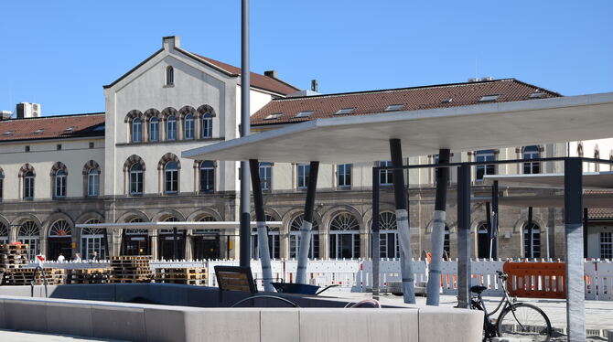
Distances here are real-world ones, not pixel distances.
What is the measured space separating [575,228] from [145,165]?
48847 millimetres

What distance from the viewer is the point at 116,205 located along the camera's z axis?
6000 cm

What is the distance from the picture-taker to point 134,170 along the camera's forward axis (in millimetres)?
60000

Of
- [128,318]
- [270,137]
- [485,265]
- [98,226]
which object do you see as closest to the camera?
[128,318]

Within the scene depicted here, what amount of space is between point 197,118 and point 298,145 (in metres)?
40.8

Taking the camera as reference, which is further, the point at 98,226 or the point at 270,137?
the point at 98,226

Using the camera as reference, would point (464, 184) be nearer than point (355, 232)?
Yes

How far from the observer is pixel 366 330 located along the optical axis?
11734mm

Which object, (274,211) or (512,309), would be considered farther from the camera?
(274,211)

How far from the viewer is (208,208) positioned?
5734cm

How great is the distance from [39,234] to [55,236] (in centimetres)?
120

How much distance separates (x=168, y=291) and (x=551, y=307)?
27.8ft

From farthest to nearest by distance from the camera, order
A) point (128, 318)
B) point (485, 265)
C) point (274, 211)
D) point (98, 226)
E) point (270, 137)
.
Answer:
point (274, 211)
point (98, 226)
point (485, 265)
point (270, 137)
point (128, 318)

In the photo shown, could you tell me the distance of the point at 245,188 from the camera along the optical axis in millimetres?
19250

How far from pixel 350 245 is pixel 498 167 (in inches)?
355

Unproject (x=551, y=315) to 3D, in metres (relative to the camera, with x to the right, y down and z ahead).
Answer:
(4.73, 2.80, 19.17)

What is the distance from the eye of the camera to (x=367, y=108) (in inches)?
2144

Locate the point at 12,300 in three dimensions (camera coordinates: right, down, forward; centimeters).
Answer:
(-447, 197, 1506)

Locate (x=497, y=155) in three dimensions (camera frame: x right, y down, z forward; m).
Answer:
(9.88, -0.78, 51.34)

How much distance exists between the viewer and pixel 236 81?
5638 cm

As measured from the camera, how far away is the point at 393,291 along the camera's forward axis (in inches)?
1089

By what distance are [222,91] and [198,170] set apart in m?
4.87

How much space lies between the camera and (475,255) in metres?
51.5
